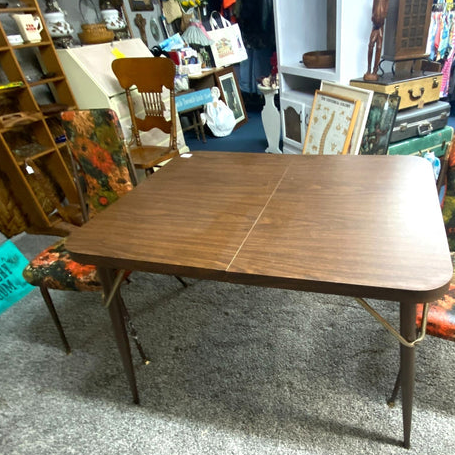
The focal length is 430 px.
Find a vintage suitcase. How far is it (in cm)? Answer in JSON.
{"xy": [406, 88], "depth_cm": 231.6}
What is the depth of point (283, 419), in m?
1.572
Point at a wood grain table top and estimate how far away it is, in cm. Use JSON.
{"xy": [280, 224], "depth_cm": 130.9}
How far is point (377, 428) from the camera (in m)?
1.518
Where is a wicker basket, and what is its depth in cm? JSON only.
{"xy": [95, 33], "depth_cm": 280.7}
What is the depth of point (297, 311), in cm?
199.9
